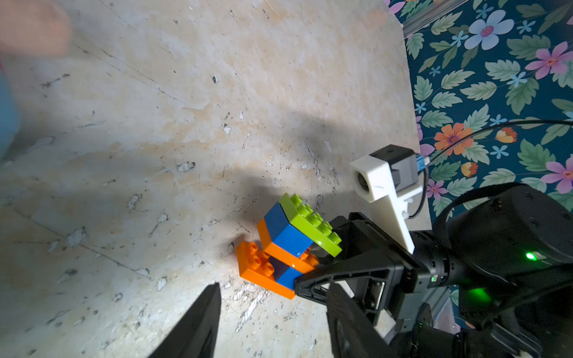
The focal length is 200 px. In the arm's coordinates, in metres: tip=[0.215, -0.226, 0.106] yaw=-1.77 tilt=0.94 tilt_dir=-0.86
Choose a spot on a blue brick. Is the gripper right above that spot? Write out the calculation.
Blue brick: at (287, 237)
Going straight down, the gripper lands at: (203, 266)
Gap right in the image ≈ 0.041 m
Gap up in the image ≈ 0.021 m
Image right, in the arm's axes = (cos(yaw), sin(yaw)) = (cos(-1.77), sin(-1.77)) = (-0.198, -0.980)
Image up, in the arm's axes = (-sin(yaw), cos(yaw)) = (0.980, -0.198)
Move = gap right × image right + gap up × image up = 0.041 × (-0.198, -0.980) + 0.021 × (0.980, -0.198) = (0.012, -0.044) m
New position = tip + move = (0.215, -0.226) + (0.012, -0.044) = (0.227, -0.270) m
Length of the move = √(0.012² + (-0.044)²) = 0.046 m
Lined up (within 0.02 m)? 0.046 ≥ 0.02, so no
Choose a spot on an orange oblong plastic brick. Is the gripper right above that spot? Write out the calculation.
Orange oblong plastic brick: at (255, 267)
Going straight down, the gripper lands at: (203, 266)
Gap right in the image ≈ 0.030 m
Gap up in the image ≈ 0.000 m
Image right, in the arm's axes = (cos(yaw), sin(yaw)) = (cos(-1.77), sin(-1.77)) = (-0.198, -0.980)
Image up, in the arm's axes = (-sin(yaw), cos(yaw)) = (0.980, -0.198)
Move = gap right × image right + gap up × image up = 0.030 × (-0.198, -0.980) + 0.000 × (0.980, -0.198) = (-0.006, -0.029) m
New position = tip + move = (0.215, -0.226) + (-0.006, -0.029) = (0.209, -0.255) m
Length of the move = √((-0.006)² + (-0.029)²) = 0.030 m
Lined up (within 0.02 m)? 0.030 ≥ 0.02, so no
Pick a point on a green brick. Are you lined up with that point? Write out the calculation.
Green brick: at (307, 220)
Going straight down, the gripper lands at: (203, 266)
Gap right in the image ≈ 0.047 m
Gap up in the image ≈ 0.033 m
Image right, in the arm's axes = (cos(yaw), sin(yaw)) = (cos(-1.77), sin(-1.77)) = (-0.198, -0.980)
Image up, in the arm's axes = (-sin(yaw), cos(yaw)) = (0.980, -0.198)
Move = gap right × image right + gap up × image up = 0.047 × (-0.198, -0.980) + 0.033 × (0.980, -0.198) = (0.023, -0.053) m
New position = tip + move = (0.215, -0.226) + (0.023, -0.053) = (0.238, -0.279) m
Length of the move = √(0.023² + (-0.053)²) = 0.058 m
Lined up (within 0.02 m)? 0.058 ≥ 0.02, so no
